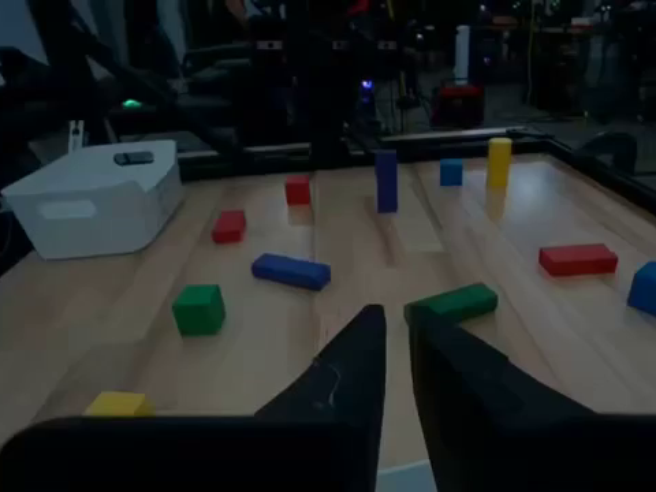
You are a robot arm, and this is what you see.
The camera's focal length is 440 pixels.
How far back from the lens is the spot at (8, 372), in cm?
Depth: 34.3 cm.
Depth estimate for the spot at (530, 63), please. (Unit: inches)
The spot at (530, 63) sits about 179.6 in away.
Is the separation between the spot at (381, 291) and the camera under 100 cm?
Yes
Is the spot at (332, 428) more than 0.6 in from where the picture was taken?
Yes
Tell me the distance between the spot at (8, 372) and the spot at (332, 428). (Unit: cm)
Around 39.7 cm, point to point.
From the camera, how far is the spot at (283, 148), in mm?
It's roughly 787 mm from the lens.
